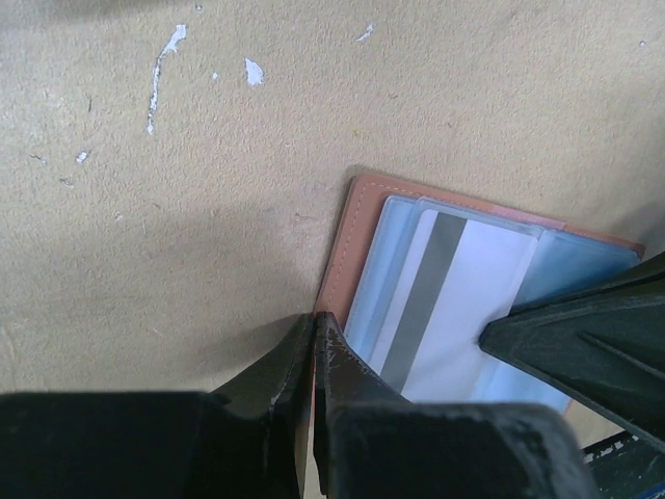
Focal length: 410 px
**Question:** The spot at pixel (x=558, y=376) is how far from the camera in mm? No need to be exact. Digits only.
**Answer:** 161

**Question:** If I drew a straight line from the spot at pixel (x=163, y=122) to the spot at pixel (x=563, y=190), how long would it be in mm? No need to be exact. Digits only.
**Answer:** 156

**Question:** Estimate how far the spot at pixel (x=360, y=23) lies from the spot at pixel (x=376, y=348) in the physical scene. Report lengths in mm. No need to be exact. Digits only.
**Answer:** 114

